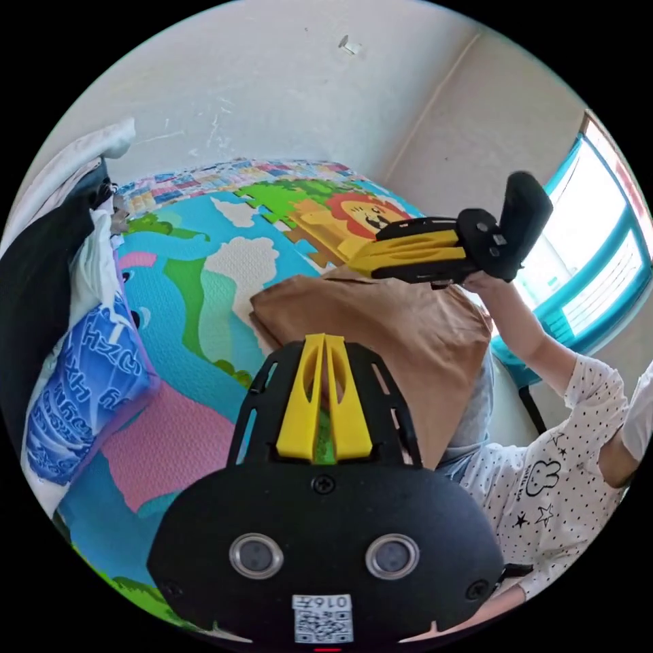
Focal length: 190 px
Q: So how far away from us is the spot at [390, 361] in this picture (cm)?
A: It's about 27.6 cm away.
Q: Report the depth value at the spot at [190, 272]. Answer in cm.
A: Its depth is about 27.5 cm.
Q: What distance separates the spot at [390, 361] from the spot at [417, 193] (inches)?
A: Somewhere around 81.1 in.
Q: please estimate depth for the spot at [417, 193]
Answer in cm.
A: 150.3 cm from the camera.
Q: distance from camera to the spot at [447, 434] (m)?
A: About 0.255 m.
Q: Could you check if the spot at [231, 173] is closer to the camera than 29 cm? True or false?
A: False
